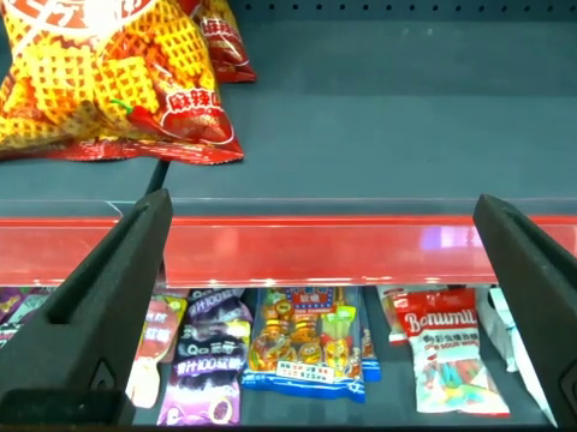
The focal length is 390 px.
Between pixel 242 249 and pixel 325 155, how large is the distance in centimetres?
8.0

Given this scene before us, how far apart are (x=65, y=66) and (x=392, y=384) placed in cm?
51.0

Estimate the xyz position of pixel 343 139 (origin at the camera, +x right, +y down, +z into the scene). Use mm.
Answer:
(35, -49, 254)

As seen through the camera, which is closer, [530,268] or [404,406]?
[530,268]

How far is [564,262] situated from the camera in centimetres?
9.7

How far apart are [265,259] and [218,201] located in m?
0.04

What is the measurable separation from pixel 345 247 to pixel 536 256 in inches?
4.52

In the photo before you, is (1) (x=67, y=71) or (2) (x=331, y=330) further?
(2) (x=331, y=330)

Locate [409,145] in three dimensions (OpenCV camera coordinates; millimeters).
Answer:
(77, -45, 250)

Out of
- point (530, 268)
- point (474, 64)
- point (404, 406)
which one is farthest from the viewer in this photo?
point (404, 406)

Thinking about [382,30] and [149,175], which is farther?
[382,30]

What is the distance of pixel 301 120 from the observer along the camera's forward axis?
27.0 cm

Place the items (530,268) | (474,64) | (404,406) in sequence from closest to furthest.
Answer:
(530,268)
(474,64)
(404,406)

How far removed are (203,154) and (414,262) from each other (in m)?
0.13

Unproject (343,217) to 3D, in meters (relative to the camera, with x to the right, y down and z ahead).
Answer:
(0.030, 0.001, 0.215)

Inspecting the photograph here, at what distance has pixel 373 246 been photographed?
0.21 meters

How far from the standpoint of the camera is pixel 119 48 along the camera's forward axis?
199 mm

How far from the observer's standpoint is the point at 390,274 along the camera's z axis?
0.21 metres

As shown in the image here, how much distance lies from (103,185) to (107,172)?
1.1 cm

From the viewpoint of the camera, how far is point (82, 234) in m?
0.20

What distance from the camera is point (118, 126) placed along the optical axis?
0.694 ft

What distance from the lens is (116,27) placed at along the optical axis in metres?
0.20

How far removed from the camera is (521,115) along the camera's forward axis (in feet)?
0.91
